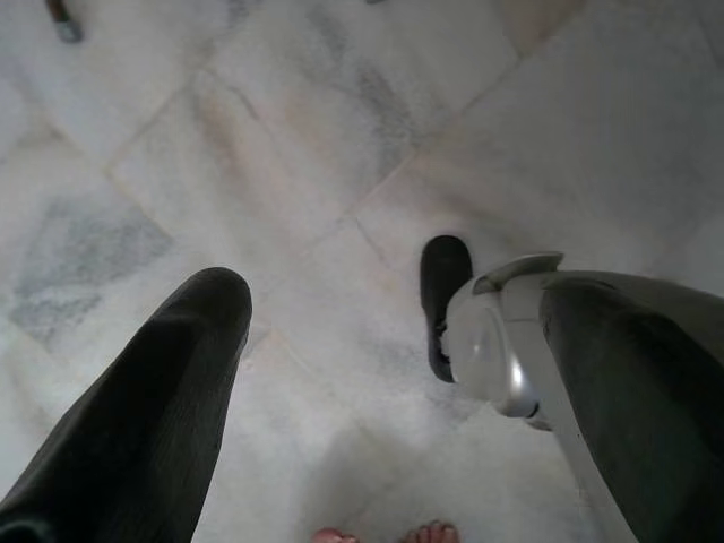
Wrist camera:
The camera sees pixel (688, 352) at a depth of 6.7 cm.
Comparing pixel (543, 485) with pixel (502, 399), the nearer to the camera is pixel (502, 399).
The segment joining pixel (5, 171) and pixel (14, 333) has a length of 22.0 cm.
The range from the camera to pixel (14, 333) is 63.3 cm.
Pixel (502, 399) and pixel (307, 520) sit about 49.8 cm from each other.
